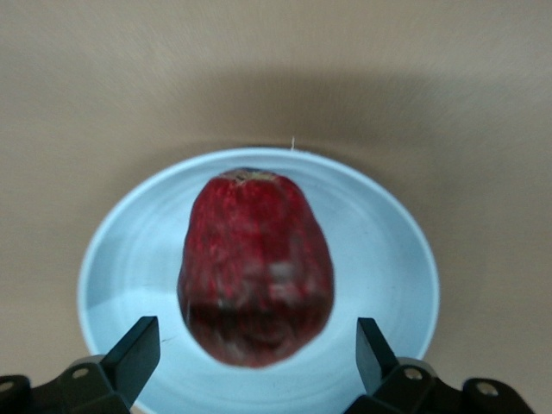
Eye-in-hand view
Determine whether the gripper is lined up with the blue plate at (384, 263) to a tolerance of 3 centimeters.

No

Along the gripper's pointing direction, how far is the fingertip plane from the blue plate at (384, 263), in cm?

3.4 centimeters.

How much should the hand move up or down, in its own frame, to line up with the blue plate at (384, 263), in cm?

2.8 centimeters up.

